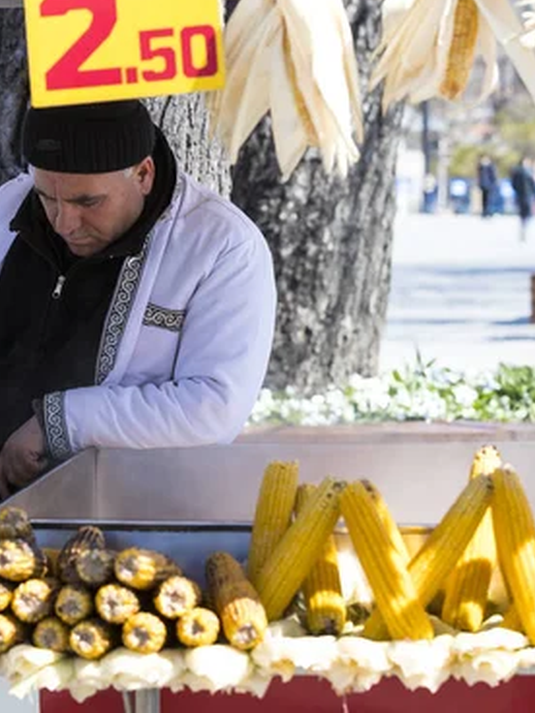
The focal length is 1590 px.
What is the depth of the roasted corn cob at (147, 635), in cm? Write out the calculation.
Endpoints: (121, 633), (168, 633)
Physical span ≈ 7.5 cm
Apparent span = 168 − 121 = 47 px
Distance = focal length × physical span / apparent span = 1590 × 7.5 / 47 = 253.7 cm
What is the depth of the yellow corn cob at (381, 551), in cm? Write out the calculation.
Endpoints: (356, 481), (412, 641)
Physical span ≈ 28.4 cm
Apparent span = √((412 − 356)² + (641 − 481)²) = 170 px
Distance = focal length × physical span / apparent span = 1590 × 28.4 / 170 = 265.6 cm
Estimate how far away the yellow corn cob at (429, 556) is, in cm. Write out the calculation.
Endpoints: (490, 475), (372, 638)
Physical span ≈ 34.5 cm
Apparent span = √((490 − 372)² + (638 − 475)²) = 201 px
Distance = focal length × physical span / apparent span = 1590 × 34.5 / 201 = 272.9 cm
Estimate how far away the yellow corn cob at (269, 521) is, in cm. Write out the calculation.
Endpoints: (281, 460), (255, 580)
Physical span ≈ 22.1 cm
Apparent span = √((281 − 255)² + (580 − 460)²) = 123 px
Distance = focal length × physical span / apparent span = 1590 × 22.1 / 123 = 285.7 cm
